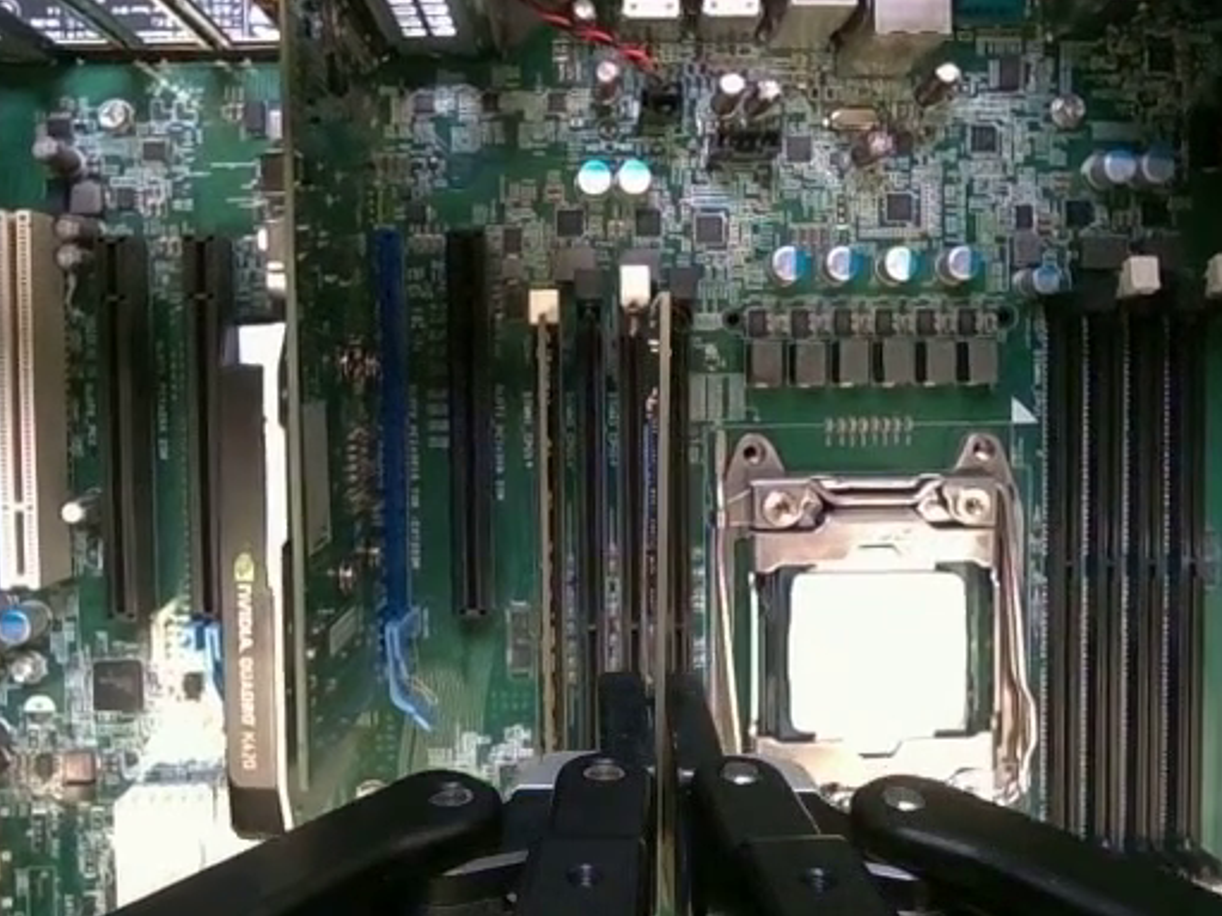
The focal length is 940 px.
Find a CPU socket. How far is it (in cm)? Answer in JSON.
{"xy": [871, 613], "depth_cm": 22.2}
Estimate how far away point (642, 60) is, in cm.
20.2
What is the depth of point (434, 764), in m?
0.229
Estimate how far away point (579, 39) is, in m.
0.224
